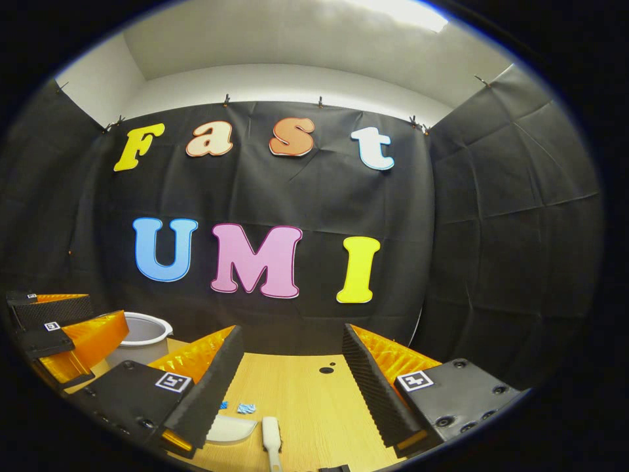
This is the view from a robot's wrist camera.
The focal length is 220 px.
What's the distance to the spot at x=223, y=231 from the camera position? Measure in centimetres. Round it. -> The depth is 76cm.
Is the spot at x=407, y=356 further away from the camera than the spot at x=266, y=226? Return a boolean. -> false
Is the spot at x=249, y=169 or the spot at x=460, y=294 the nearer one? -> Going with the spot at x=460, y=294.
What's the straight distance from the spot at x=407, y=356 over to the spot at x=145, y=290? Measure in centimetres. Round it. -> Estimated: 97cm.
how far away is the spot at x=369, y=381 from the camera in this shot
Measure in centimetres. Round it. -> Depth: 8cm.
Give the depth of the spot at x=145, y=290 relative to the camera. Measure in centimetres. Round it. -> About 65cm.
